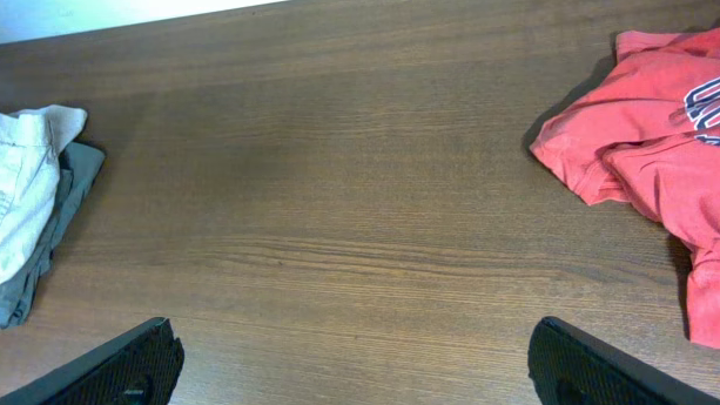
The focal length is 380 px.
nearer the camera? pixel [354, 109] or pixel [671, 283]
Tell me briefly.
Of pixel [354, 109] and pixel [671, 283], the camera is closer to pixel [671, 283].

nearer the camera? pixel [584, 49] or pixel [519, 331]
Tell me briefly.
Of pixel [584, 49] and pixel [519, 331], the camera is closer to pixel [519, 331].

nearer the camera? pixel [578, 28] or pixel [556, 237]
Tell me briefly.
Of pixel [578, 28] and pixel [556, 237], the camera is closer to pixel [556, 237].

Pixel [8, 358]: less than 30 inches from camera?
Yes.

